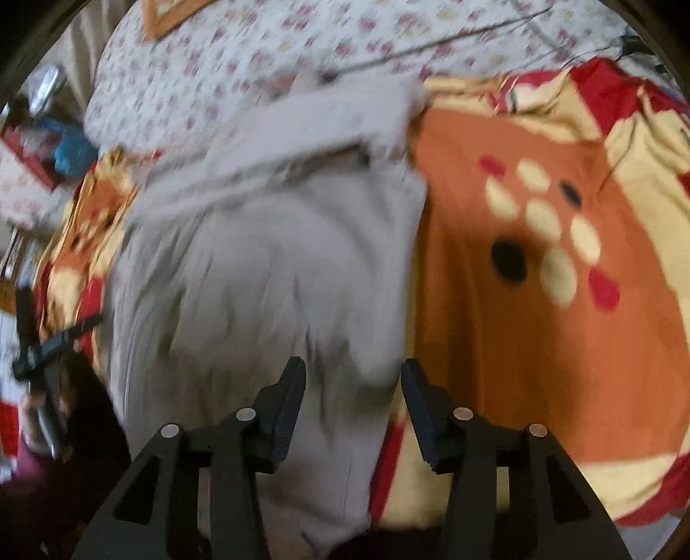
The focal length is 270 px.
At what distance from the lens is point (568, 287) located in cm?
13.1

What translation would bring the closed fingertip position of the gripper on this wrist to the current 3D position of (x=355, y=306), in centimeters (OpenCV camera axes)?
(0.2, -3.0, 2.8)

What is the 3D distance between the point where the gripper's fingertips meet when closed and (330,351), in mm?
26

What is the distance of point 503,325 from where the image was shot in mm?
134

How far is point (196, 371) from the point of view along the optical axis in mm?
160

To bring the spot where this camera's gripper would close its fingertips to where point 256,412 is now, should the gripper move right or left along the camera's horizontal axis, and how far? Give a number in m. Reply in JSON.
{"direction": "left", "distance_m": 0.032}

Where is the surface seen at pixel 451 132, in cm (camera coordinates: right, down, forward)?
(10.0, -16.0, 21.1)

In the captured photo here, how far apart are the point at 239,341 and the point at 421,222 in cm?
14.7

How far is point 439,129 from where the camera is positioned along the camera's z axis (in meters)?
0.214

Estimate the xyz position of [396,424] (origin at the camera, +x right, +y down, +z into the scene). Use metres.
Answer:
(0.026, 0.073, 0.136)

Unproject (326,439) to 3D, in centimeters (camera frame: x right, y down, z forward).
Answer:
(-1.3, 7.9, 13.0)

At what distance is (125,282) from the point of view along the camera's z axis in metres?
0.201

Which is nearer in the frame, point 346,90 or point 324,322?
point 324,322

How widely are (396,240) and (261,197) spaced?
5.47 inches

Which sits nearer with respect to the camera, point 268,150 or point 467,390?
point 467,390

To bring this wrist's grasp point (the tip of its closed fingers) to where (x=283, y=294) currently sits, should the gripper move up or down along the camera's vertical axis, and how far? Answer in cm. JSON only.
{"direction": "up", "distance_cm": 3.6}

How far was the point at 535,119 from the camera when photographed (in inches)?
7.97

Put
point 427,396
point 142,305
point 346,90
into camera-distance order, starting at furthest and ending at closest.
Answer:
point 346,90
point 142,305
point 427,396

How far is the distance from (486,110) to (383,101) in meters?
0.138

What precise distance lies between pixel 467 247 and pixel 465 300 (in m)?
0.034

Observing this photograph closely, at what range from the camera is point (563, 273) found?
134mm

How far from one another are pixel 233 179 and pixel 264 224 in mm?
67

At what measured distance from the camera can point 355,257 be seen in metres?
0.170

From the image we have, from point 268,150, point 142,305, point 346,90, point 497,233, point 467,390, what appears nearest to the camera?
point 467,390

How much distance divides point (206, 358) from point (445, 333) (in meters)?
0.158

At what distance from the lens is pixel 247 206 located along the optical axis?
22.4 centimetres
